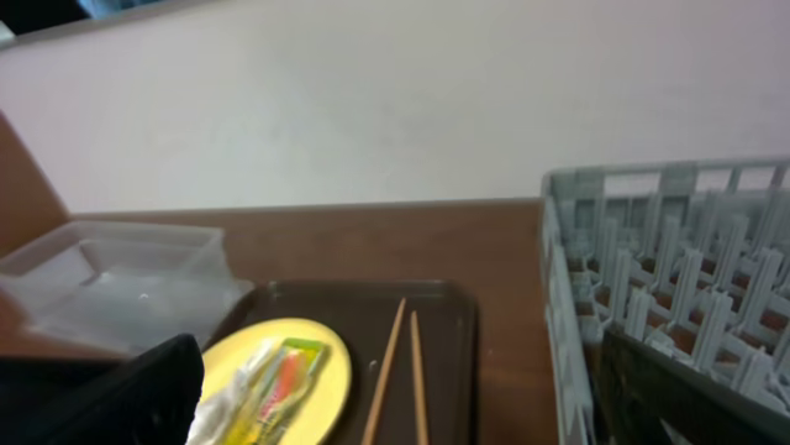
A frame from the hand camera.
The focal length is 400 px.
Q: Looking at the image, how far left or right of the fingertips is the brown tray at pixel column 354, row 307?
A: Left: 1.8 in.
Q: Which direction, left or right, aligns the end effector with the yellow plate at pixel column 231, row 351?
A: Left.
Q: In the approach direction, what's the distance between the fingertips and the yellow plate at pixel column 231, row 351?
A: 10.5 in.
